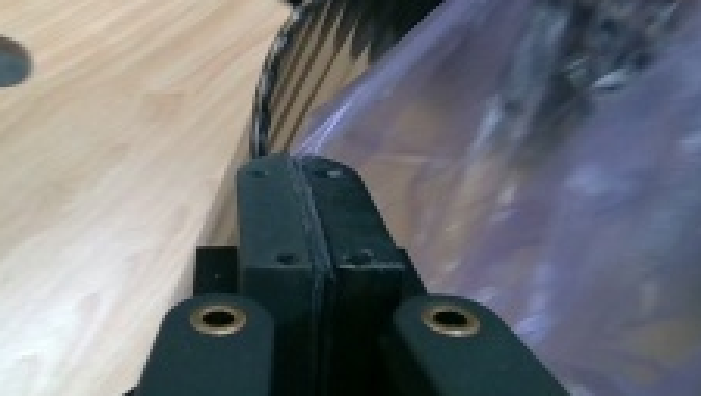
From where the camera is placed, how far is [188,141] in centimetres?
45.3

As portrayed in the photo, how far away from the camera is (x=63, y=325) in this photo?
0.341 m

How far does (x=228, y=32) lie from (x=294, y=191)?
465mm

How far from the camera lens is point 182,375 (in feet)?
0.202

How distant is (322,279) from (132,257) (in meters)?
0.329

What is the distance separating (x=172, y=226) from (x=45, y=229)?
0.253 feet

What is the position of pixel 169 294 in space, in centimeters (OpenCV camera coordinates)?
(-10.4, 5.6, 38.0)

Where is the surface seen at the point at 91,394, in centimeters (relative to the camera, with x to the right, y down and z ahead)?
(-13.1, 10.0, 32.9)

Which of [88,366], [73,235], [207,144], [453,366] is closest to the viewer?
[453,366]

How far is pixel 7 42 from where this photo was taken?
430 millimetres

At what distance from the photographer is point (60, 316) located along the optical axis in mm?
343

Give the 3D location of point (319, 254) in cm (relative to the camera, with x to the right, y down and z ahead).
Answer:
(-0.4, 0.7, 8.4)

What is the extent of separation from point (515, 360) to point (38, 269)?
33.9cm

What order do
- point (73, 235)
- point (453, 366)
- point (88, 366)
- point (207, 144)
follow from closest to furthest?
point (453, 366), point (88, 366), point (73, 235), point (207, 144)

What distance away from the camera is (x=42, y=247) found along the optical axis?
35.9 cm

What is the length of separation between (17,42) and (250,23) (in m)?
0.195

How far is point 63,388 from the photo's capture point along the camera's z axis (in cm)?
32.4

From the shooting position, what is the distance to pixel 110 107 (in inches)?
17.27

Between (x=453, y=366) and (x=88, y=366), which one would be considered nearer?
(x=453, y=366)

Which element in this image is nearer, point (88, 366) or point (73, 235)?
point (88, 366)

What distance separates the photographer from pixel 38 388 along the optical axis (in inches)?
12.50

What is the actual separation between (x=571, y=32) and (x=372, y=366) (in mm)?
155
